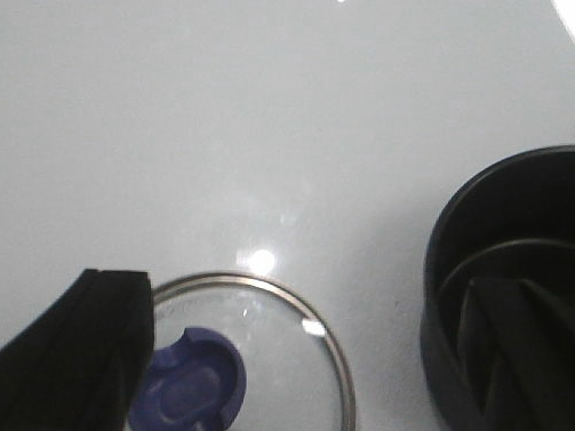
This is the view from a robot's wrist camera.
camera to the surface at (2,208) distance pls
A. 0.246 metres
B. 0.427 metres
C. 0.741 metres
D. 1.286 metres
B
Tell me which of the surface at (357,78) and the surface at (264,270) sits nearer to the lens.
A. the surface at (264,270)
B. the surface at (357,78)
A
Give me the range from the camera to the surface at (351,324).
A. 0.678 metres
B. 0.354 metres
B
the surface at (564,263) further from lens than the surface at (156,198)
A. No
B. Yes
A
